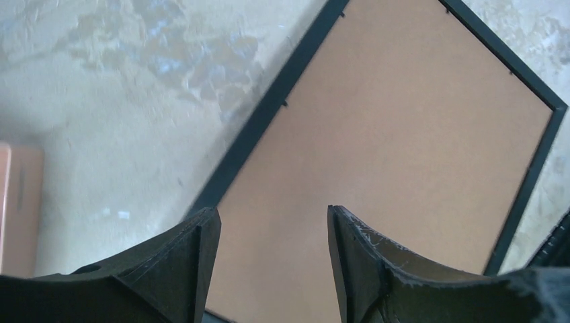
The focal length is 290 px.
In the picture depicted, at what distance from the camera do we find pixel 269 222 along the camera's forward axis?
26.6 centimetres

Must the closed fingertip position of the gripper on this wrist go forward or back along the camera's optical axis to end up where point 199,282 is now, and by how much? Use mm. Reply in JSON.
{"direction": "back", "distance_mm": 33}

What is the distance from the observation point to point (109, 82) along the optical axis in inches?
9.75

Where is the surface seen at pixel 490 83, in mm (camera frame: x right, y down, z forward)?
(247, -99, 351)

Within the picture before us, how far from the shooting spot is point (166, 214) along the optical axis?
0.846 ft

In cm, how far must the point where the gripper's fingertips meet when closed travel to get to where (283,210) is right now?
12.3

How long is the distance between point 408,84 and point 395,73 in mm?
20

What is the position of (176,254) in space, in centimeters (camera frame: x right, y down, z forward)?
(-3.6, 2.9, 9.2)

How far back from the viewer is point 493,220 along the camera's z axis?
1.147ft

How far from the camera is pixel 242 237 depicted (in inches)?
10.17

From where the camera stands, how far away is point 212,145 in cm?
27.1

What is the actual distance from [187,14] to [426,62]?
25.7 centimetres

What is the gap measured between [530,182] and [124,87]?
47.4 cm

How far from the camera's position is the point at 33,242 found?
0.741 ft

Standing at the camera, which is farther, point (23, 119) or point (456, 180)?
point (456, 180)

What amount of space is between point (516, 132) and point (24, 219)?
51.4 centimetres

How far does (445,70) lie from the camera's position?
332 mm

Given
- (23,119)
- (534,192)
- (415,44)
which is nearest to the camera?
(23,119)

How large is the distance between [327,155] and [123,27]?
0.715ft

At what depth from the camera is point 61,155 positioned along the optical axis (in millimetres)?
236

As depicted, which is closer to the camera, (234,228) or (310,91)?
(234,228)

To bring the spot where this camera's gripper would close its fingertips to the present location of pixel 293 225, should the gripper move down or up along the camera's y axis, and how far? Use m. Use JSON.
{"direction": "down", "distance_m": 0.033}

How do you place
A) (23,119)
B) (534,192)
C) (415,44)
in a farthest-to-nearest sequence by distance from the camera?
(534,192) > (415,44) > (23,119)

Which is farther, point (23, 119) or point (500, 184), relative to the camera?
point (500, 184)

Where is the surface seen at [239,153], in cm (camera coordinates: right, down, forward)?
(-4.4, -0.9, 25.6)

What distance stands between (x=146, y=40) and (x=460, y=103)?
34.2cm

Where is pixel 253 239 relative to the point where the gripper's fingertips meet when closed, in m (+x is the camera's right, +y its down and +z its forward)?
(-0.025, 0.043, 0.113)
